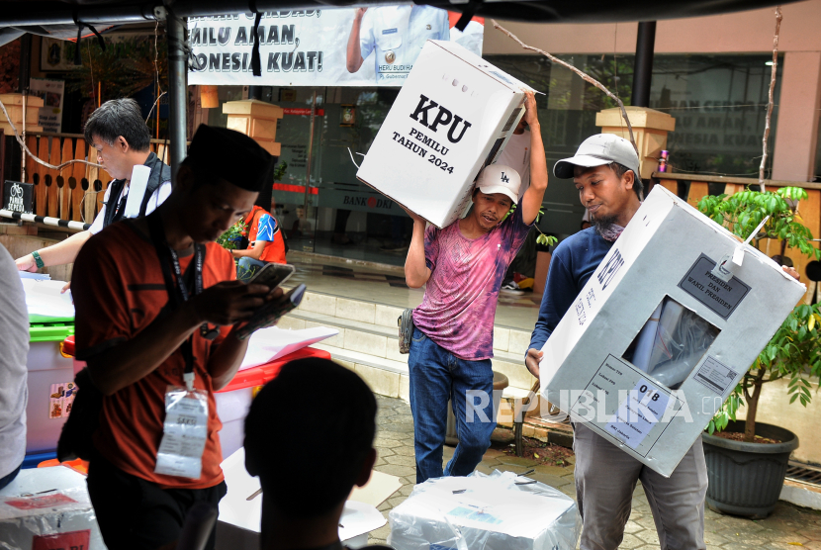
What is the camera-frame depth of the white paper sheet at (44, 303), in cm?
390.8
